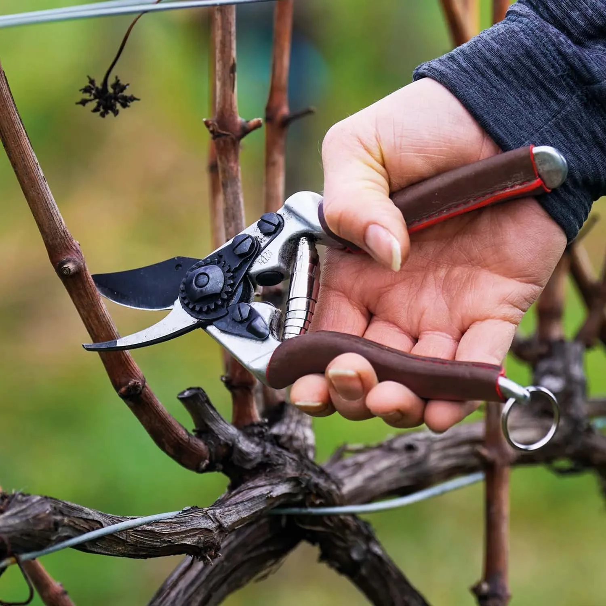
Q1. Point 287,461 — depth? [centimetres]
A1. Approximately 53.8 cm

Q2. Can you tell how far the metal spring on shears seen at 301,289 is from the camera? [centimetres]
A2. Approximately 50.1 cm

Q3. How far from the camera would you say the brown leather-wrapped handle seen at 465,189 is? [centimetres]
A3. Approximately 49.3 cm

